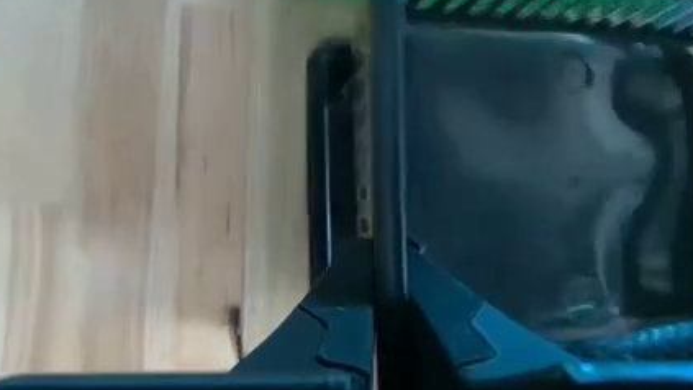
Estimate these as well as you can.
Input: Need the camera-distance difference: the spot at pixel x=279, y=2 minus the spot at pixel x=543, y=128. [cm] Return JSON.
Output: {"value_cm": 4.2}
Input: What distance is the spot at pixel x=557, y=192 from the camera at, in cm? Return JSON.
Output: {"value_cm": 22.4}
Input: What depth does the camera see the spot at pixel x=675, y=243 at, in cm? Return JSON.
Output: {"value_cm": 24.0}
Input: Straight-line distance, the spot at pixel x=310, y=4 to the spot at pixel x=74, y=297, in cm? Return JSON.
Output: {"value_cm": 18.4}
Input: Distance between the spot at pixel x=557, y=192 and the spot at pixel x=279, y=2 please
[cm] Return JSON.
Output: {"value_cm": 16.0}
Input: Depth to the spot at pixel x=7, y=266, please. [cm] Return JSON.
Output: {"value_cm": 23.7}
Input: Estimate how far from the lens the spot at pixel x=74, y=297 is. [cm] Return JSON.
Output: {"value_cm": 24.7}
